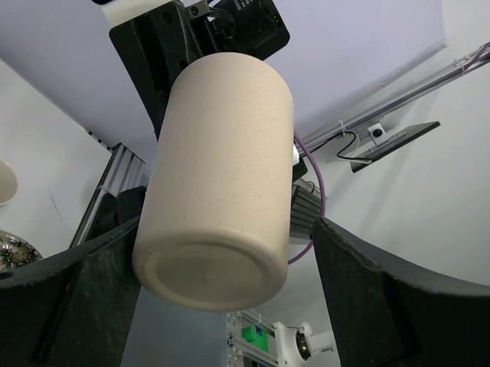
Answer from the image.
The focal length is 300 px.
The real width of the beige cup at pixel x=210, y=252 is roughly 59 millimeters.
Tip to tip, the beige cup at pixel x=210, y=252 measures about 128 millimeters.
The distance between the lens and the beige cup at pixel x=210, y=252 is 105 millimeters.
